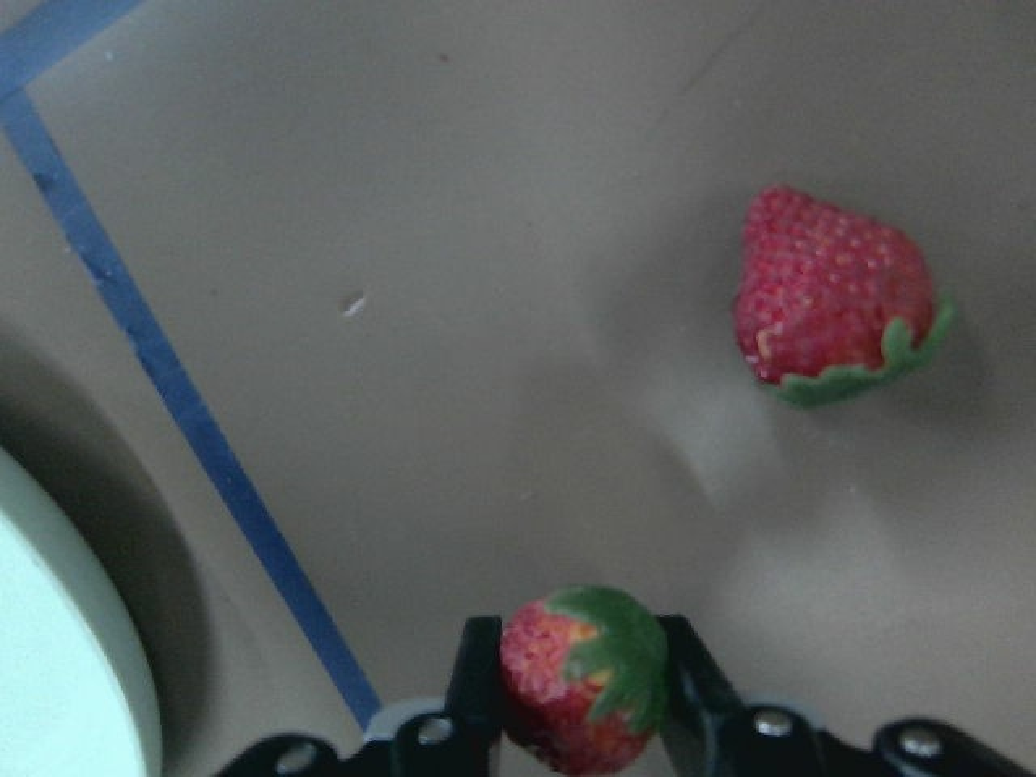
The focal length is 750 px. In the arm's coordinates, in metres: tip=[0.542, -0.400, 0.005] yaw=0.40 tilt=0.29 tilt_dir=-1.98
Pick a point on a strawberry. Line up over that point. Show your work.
Strawberry: at (839, 314)
Going straight down, the gripper lands at: (577, 661)
Gap right in the image ≈ 0.041 m
Gap up in the image ≈ 0.080 m
Image right, in the arm's axes = (cos(yaw), sin(yaw)) = (cos(0.40), sin(0.40)) = (0.921, 0.389)
Image up, in the arm's axes = (-sin(yaw), cos(yaw)) = (-0.389, 0.921)
Move = gap right × image right + gap up × image up = 0.041 × (0.921, 0.389) + 0.080 × (-0.389, 0.921) = (0.007, 0.090) m
Target = tip + move = (0.542, -0.400) + (0.007, 0.090) = (0.549, -0.310) m
Distance to move = √(0.007² + 0.090²) = 0.090 m
Lined up already (within 0.02 m)? 0.090 ≥ 0.02, so no
